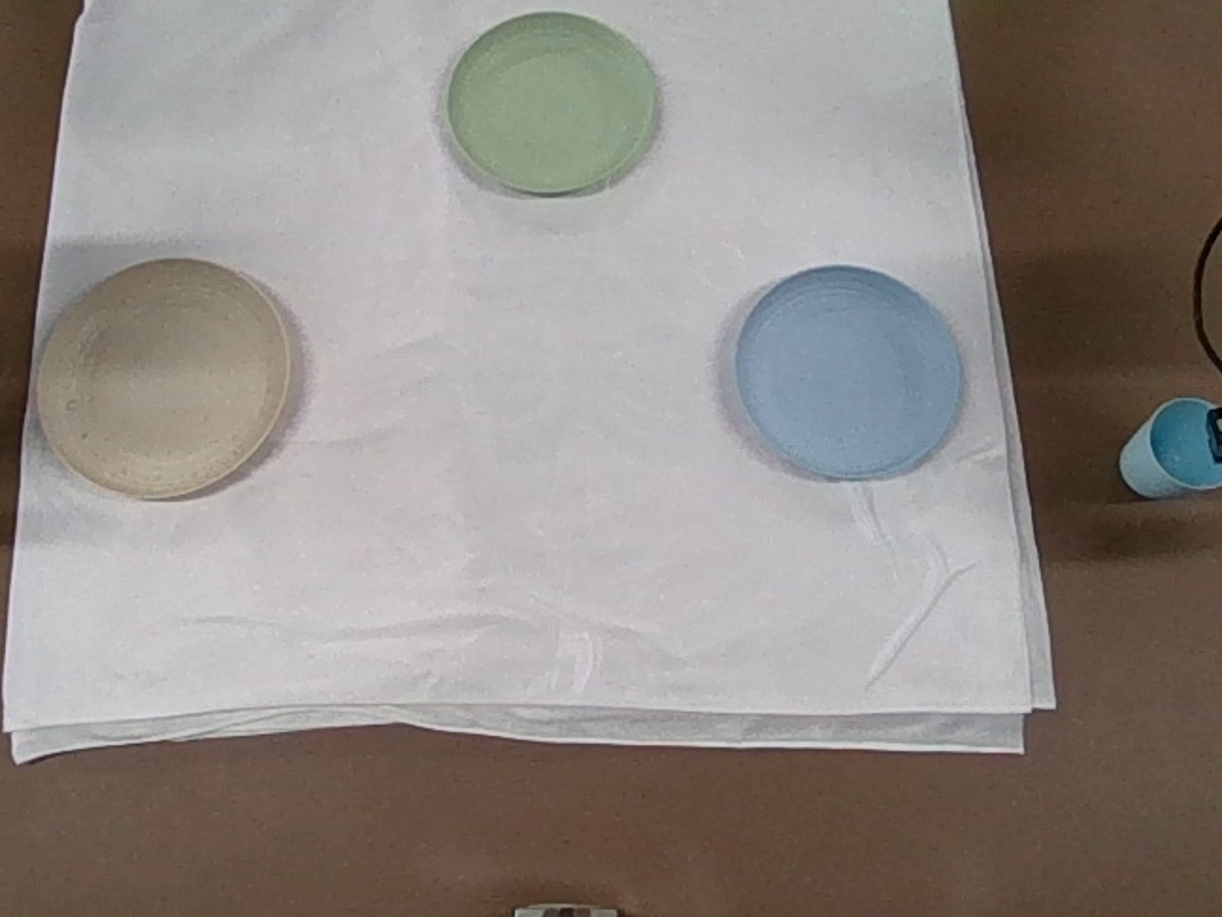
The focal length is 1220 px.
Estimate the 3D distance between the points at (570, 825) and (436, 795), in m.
0.113
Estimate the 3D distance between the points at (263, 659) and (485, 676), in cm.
19.1
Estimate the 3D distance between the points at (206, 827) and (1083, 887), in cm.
71.0
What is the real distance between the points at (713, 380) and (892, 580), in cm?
23.3
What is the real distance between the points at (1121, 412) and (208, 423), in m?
0.826
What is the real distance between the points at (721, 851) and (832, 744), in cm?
12.6
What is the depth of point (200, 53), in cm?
123.7
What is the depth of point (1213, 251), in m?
1.151
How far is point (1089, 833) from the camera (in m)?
0.980
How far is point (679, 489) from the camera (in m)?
1.082
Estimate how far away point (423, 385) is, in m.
1.112
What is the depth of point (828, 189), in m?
1.182
